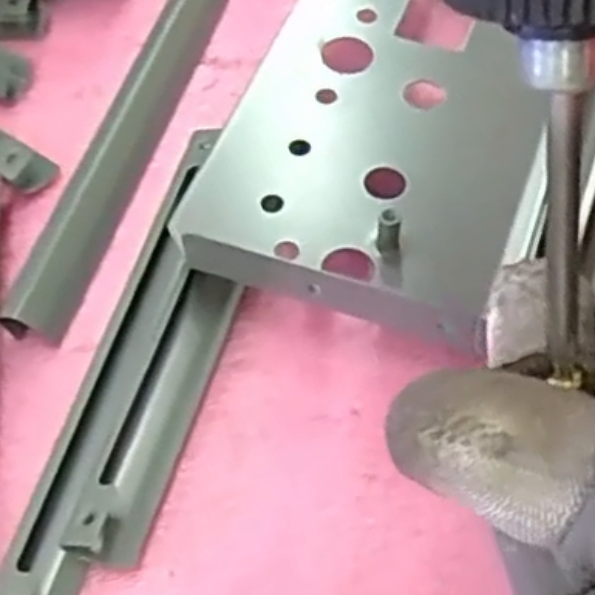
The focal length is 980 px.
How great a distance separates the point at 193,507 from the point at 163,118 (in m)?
0.13

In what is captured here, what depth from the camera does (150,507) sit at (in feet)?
0.74

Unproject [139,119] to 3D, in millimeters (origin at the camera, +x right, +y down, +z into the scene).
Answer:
(-47, -53, 298)

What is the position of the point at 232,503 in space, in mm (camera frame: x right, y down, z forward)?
(-15, 47, 225)

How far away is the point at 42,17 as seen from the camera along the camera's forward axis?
0.34m

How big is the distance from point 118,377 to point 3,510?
1.59 inches

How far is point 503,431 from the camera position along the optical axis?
146mm

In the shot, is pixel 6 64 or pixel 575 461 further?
pixel 6 64

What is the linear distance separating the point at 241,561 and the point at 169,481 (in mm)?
27

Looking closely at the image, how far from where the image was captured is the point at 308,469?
0.23 metres

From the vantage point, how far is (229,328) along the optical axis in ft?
0.83

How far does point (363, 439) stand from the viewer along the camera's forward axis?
0.755ft

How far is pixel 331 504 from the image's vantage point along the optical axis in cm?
22.2

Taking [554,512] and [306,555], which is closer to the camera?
[554,512]

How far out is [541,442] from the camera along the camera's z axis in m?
0.15

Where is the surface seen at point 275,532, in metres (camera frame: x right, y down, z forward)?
(-0.005, 0.052, 0.219)

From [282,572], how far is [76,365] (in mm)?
80

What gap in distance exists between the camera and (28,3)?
336 millimetres

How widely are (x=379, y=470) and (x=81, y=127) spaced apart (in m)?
0.16

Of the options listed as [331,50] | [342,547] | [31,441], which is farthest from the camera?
[331,50]

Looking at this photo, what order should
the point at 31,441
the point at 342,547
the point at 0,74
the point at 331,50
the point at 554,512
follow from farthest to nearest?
the point at 0,74
the point at 331,50
the point at 31,441
the point at 342,547
the point at 554,512

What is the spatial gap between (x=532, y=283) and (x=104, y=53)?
218 mm

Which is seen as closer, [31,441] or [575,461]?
[575,461]
